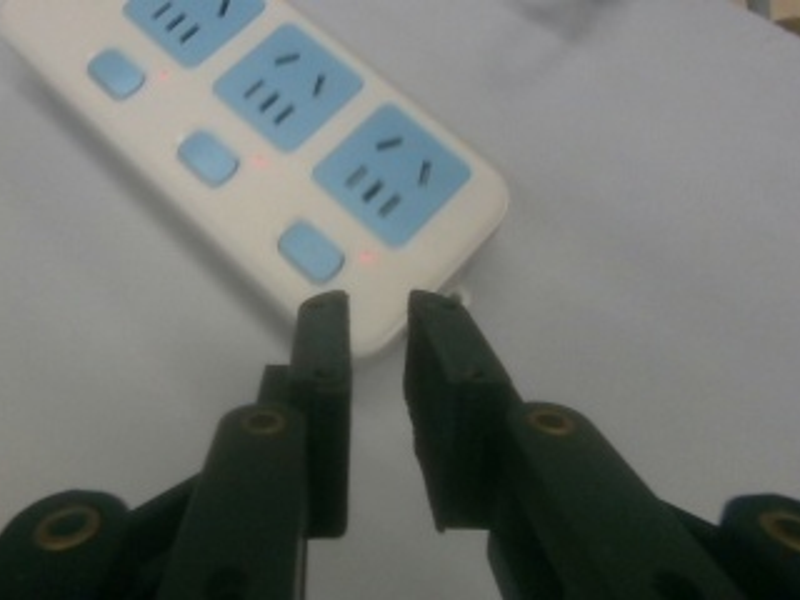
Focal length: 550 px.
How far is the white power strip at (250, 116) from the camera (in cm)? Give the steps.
Actual size ≈ 7.0 cm
Edges: (168, 201), (327, 38)
Size in the image = √((327 − 168)² + (201 − 38)²) = 228 px
Depth = focal length × actual size / size in the image = 550 × 7.0 / 228 = 16.9 cm
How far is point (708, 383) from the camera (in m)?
0.172
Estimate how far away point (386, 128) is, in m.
0.160
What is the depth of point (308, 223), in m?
0.151
